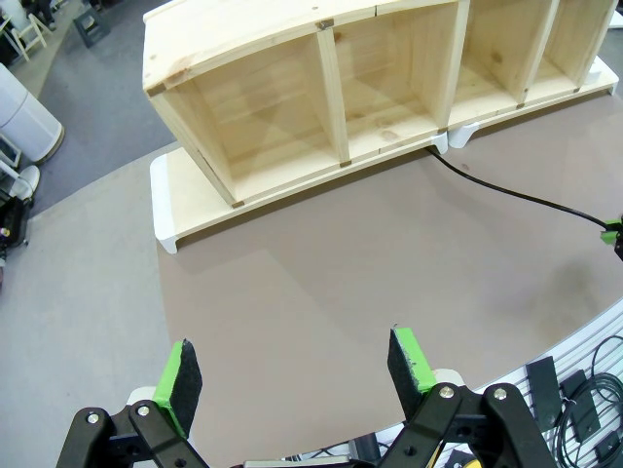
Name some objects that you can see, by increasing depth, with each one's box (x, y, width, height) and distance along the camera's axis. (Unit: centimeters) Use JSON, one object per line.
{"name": "wooden cubby shelf", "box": [143, 0, 475, 252], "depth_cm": 63.5}
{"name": "white cylindrical bin", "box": [0, 64, 63, 98], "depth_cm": 170.7}
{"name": "gray step stool", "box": [73, 5, 37, 43], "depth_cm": 246.8}

